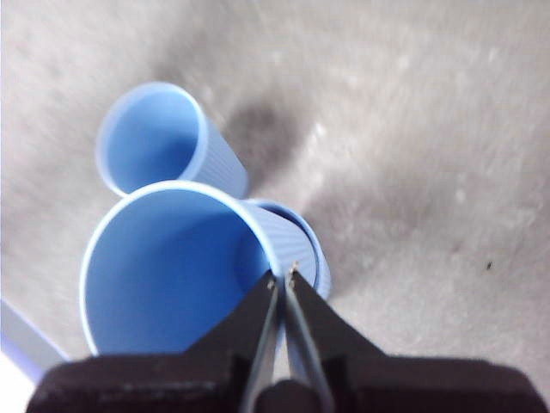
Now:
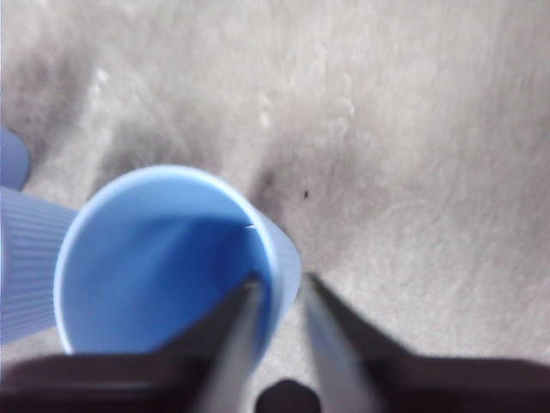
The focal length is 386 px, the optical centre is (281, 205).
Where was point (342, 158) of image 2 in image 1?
[527, 242]
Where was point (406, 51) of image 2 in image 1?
out of view
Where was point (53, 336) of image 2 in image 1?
hidden
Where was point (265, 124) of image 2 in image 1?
[461, 199]
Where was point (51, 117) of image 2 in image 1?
[271, 153]
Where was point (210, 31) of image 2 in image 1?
[421, 114]
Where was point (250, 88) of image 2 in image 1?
[451, 167]
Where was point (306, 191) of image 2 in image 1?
[490, 262]
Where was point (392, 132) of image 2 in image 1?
out of view
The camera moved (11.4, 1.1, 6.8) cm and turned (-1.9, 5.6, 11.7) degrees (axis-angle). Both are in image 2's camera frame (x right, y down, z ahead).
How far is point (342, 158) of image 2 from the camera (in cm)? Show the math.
Same point in image 1: (527, 242)
Lens distortion: small
Corrected for the turn = (527, 242) rotated by (1.9, -5.6, -11.7) degrees = (478, 183)
Disparity in x = 478 - 342 = 136 px
Pixels from centre = 478 - 281 = 197 px
Depth = (focal length * move right - pixels from centre * move ahead) / disparity = (386 * 11.4 - 197 * 6.8) / 136 = (4400.4 - 1339.6) / 136 = 3060.8 / 136 = 22.5 cm
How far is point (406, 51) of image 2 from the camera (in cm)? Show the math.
Same point in image 1: out of view, so can't triangulate
Estimated depth ~ 22.9 cm
